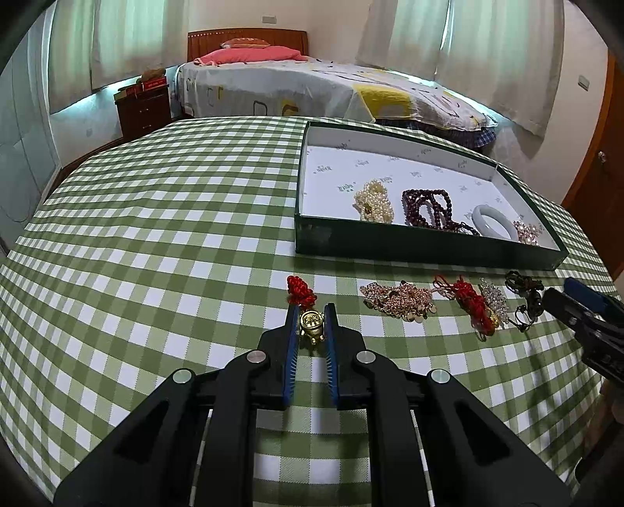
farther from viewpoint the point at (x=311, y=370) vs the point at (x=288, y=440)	The point at (x=311, y=370)
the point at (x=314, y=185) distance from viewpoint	23.6 centimeters
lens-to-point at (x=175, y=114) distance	170.2 centimeters
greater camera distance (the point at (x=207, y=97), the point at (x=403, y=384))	The point at (x=207, y=97)
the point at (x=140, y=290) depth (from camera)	13.7 centimeters
